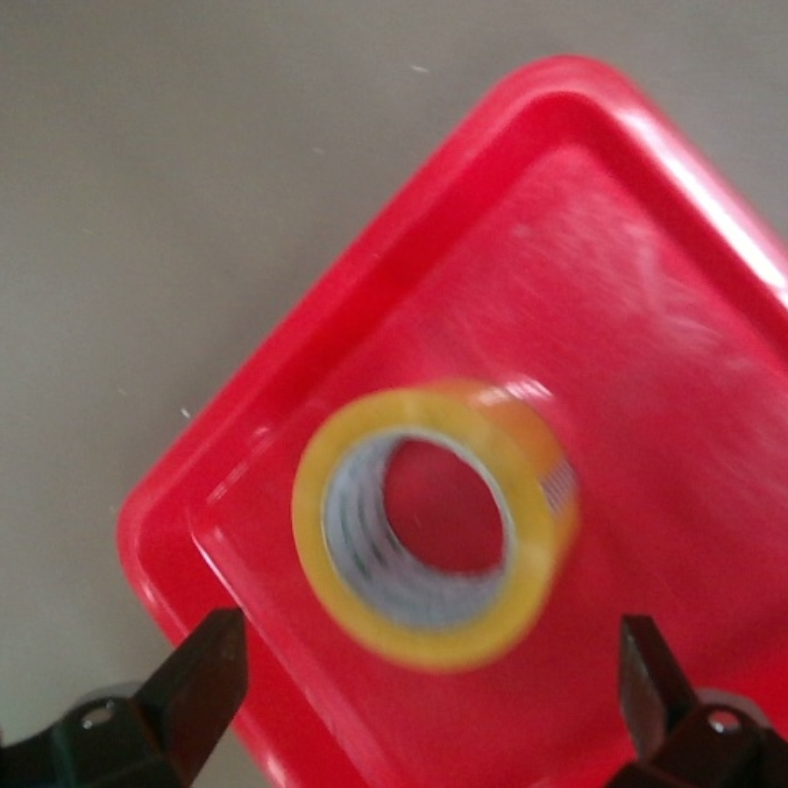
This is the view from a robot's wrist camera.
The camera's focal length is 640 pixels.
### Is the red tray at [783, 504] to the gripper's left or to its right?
right

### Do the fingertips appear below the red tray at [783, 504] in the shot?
yes

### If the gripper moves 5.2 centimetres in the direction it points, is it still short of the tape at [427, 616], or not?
yes

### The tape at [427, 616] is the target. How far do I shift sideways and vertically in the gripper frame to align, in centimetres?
left: 1.0 / down: 4.1

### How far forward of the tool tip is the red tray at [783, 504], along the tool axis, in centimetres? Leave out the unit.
8.5

